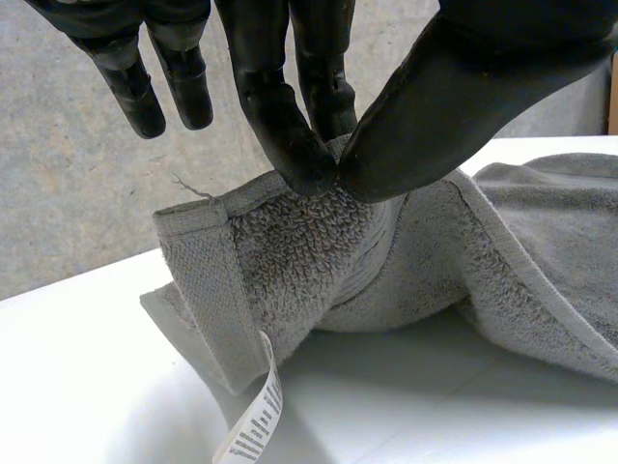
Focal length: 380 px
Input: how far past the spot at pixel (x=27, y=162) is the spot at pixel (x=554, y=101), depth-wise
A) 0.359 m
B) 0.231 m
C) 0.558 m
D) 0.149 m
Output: C
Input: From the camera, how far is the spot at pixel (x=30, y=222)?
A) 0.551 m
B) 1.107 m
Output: A
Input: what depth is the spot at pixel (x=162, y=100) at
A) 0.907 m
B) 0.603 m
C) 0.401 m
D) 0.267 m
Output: B
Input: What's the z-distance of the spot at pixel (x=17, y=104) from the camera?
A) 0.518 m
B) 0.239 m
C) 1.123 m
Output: A
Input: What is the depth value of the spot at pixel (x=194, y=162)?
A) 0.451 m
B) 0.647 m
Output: B
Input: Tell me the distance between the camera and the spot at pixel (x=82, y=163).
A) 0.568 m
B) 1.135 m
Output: A
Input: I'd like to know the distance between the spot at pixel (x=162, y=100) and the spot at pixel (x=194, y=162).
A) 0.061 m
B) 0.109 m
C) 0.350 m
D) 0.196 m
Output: B
